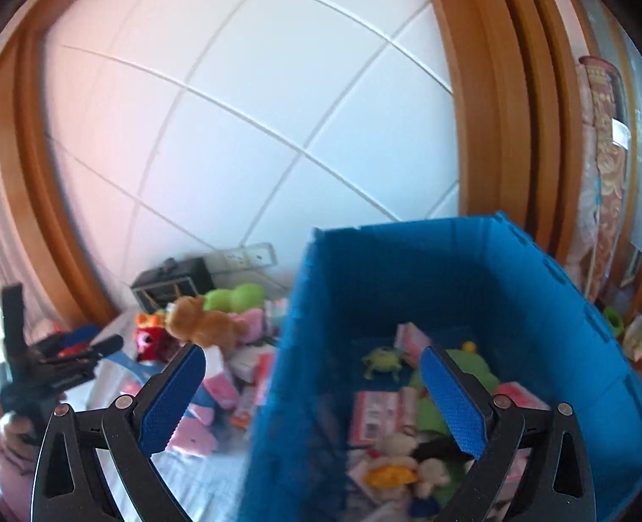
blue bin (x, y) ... 530,285
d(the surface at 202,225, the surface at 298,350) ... 661 mm
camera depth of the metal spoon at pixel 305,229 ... not in the image
